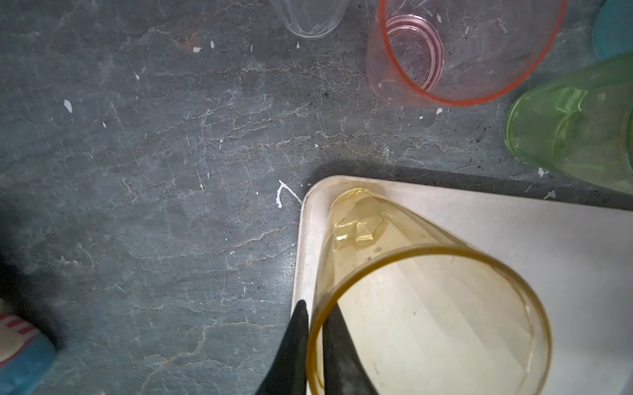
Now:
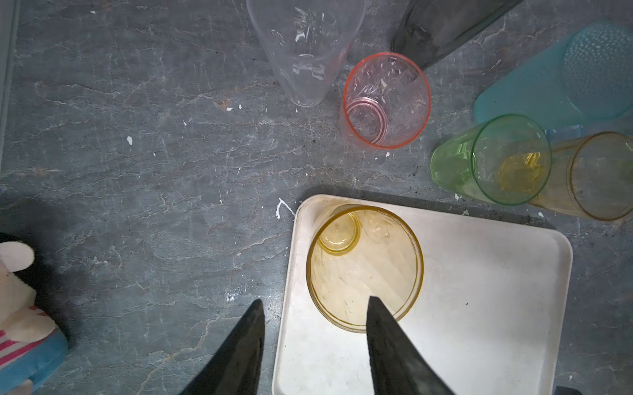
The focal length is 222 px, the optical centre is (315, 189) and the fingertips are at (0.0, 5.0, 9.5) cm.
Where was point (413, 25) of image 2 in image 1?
out of view
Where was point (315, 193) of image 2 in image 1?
[329, 172]
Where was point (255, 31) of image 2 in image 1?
out of view
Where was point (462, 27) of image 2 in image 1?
out of view
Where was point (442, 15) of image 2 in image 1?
out of view
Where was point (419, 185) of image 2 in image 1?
[485, 157]
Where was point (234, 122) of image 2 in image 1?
[207, 70]
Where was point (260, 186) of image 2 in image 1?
[253, 165]
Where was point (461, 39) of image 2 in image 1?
out of view
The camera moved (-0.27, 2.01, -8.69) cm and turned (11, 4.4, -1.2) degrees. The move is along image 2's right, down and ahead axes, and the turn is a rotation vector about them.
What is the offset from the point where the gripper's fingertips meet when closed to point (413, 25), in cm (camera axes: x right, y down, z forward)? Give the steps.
Same point in image 1: out of view, so can't triangulate
Depth by eye ≈ 22.5 cm
Right of the camera ≈ 10.0 cm
Down from the camera ≈ -15.6 cm
Offset = (right, down, depth) - fingertips = (10.0, -15.6, 22.5) - (0.0, 5.0, 9.5) = (10.0, -20.6, 13.0) cm
Would the fingertips close on that exact spot? no
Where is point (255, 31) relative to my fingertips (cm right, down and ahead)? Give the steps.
Same point in image 1: out of view, so can't triangulate
Depth by eye ≈ 15.6 cm
Right of the camera ≈ -4.3 cm
Down from the camera ≈ -10.4 cm
Offset = (right, down, depth) - fingertips = (-4.3, -10.4, 15.6) - (0.0, 5.0, 9.5) = (-4.3, -15.4, 6.1) cm
Would the fingertips close on that exact spot? no
